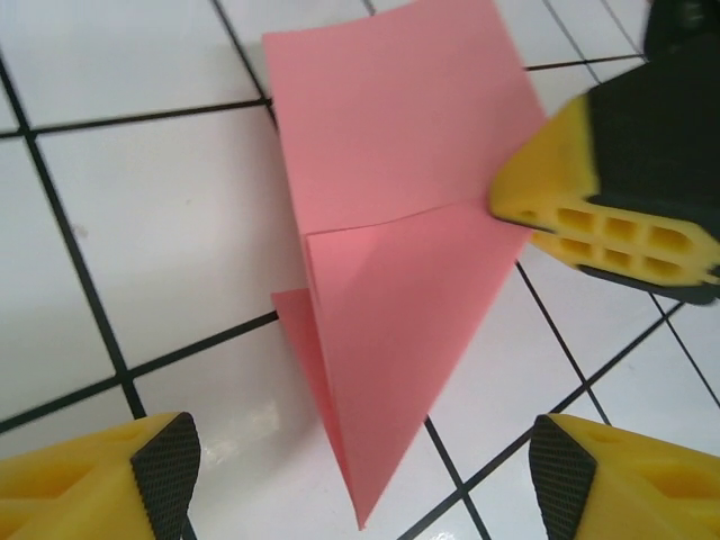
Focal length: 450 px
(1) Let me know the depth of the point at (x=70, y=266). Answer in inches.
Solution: about 6.1 in
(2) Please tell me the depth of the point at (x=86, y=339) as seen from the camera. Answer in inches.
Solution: about 5.9 in
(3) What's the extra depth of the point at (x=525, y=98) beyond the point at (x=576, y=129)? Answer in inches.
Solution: about 1.8 in
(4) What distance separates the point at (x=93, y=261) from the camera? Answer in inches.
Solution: about 6.3 in
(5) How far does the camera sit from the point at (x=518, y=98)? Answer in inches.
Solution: about 6.7 in
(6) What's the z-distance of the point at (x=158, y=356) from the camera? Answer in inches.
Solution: about 6.2 in
